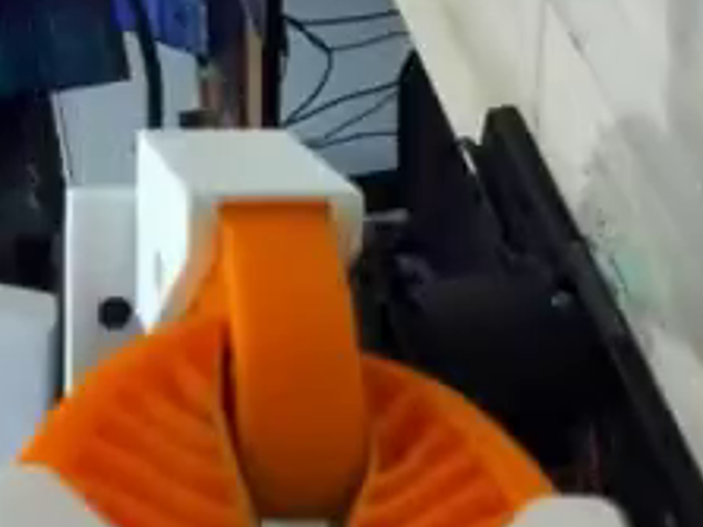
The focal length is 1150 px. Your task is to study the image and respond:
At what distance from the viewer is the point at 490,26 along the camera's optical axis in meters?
0.496

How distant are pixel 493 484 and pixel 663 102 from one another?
229 mm

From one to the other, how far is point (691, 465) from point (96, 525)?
0.910 ft

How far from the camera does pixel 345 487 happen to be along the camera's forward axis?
0.557ft

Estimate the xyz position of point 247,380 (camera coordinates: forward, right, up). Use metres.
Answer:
(0.172, -0.016, -0.018)

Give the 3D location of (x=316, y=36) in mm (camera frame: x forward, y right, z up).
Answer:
(1671, -51, 328)

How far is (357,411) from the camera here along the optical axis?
6.74 inches

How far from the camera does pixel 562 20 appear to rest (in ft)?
1.394

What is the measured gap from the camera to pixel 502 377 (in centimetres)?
39.5

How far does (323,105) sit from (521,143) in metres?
1.276

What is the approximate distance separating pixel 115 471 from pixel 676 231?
0.255m

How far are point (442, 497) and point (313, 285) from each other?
0.038 m

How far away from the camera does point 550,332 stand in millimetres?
403

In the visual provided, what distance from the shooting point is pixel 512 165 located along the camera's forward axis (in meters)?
0.474

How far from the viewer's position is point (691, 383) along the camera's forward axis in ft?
1.245

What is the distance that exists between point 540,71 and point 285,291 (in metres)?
0.298

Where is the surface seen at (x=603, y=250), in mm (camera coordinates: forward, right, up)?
(427, 92, 5)

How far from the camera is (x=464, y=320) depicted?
397mm
